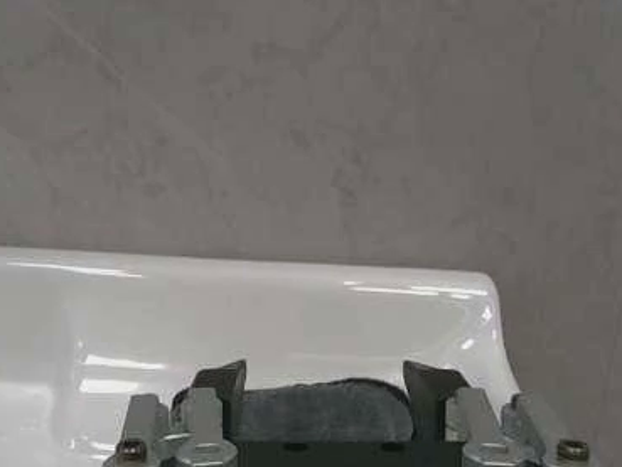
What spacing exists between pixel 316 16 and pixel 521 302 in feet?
0.631

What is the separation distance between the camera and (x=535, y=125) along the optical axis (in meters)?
0.332

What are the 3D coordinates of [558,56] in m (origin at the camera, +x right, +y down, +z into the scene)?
(0.120, -0.086, 0.320)

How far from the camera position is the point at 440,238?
353 mm

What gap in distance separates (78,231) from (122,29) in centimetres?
10.9

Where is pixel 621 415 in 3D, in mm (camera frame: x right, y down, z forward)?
(191, 112, 408)

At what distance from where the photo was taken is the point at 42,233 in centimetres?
35.0

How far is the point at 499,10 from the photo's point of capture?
12.26 inches

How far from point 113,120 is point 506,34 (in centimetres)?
19.7

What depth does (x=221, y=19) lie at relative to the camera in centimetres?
31.3

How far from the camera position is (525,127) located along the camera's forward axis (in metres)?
0.333

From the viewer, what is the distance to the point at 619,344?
0.387 m

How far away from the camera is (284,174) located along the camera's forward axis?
340 millimetres

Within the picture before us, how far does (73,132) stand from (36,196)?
42 mm

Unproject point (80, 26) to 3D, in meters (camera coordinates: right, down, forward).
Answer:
(-0.111, -0.100, 0.313)

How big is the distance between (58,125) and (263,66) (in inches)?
4.29

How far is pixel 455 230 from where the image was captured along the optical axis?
352mm

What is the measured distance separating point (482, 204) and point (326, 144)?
8.9 centimetres
